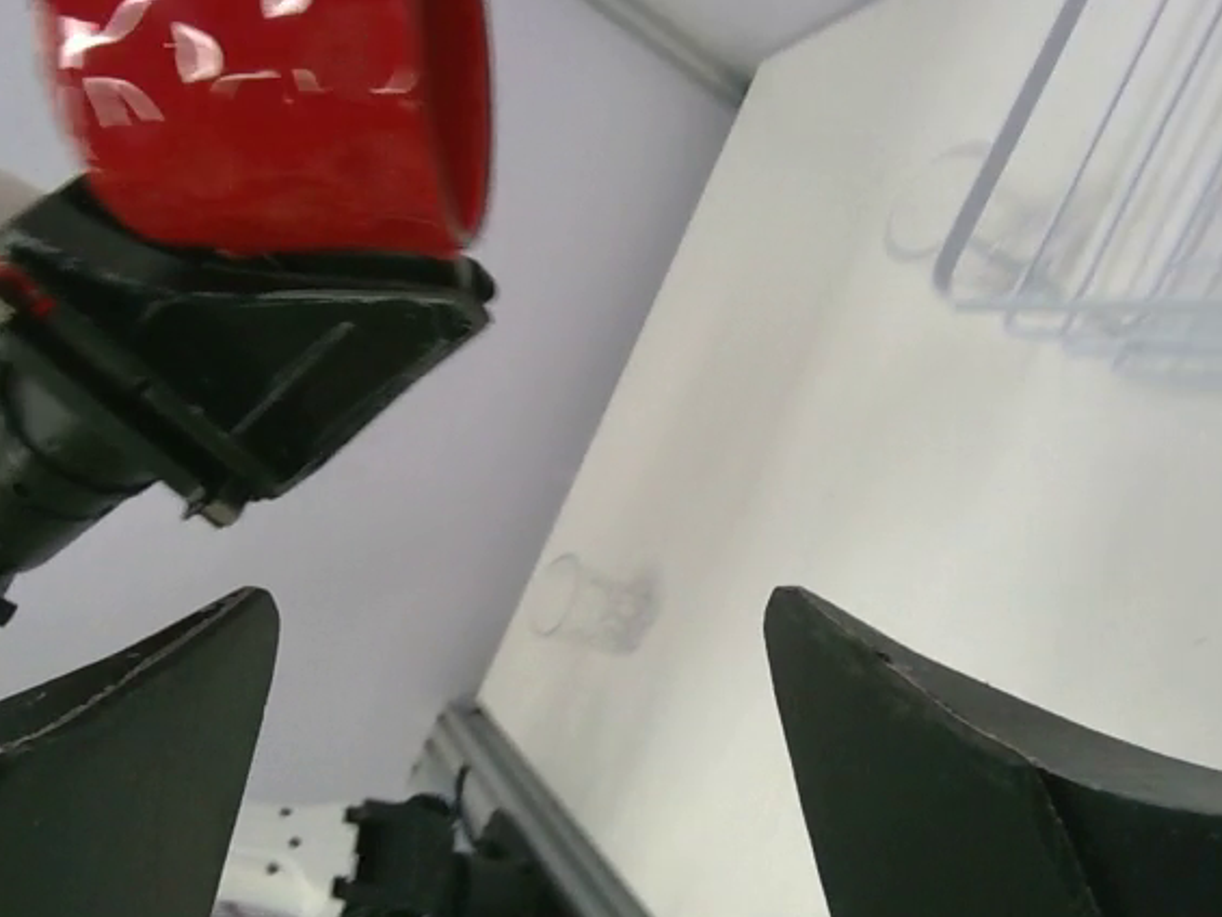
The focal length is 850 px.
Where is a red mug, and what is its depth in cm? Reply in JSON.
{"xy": [284, 107], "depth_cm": 16.3}
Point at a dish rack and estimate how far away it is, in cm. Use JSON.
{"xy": [1091, 236], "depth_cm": 42.6}
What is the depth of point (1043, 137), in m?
0.481
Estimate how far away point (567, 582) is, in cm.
61.4
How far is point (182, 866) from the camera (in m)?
0.110
